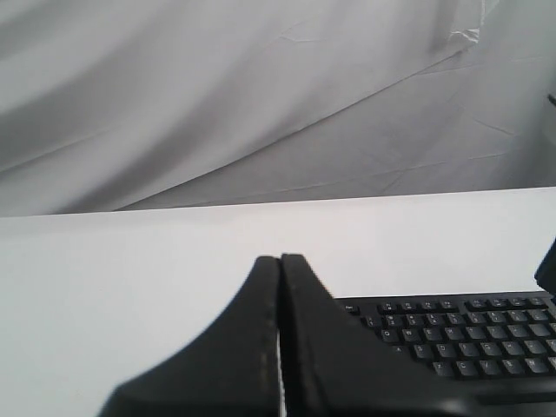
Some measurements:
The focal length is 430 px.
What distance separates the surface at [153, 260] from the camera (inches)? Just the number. 16.5
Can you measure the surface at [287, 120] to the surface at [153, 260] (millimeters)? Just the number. 363
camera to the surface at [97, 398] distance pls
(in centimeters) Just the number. 29.8
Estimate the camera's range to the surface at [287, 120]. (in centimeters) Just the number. 70.0
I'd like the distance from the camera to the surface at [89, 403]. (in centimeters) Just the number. 29.5
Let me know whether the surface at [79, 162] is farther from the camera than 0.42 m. Yes
